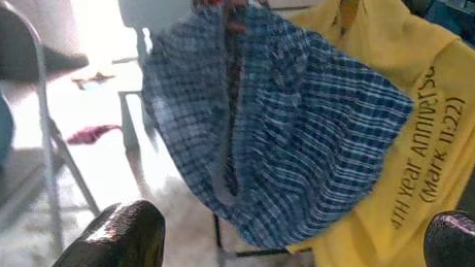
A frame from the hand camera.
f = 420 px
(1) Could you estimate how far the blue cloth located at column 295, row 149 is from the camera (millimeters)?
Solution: 580
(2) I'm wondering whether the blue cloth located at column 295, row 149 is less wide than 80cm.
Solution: Yep.
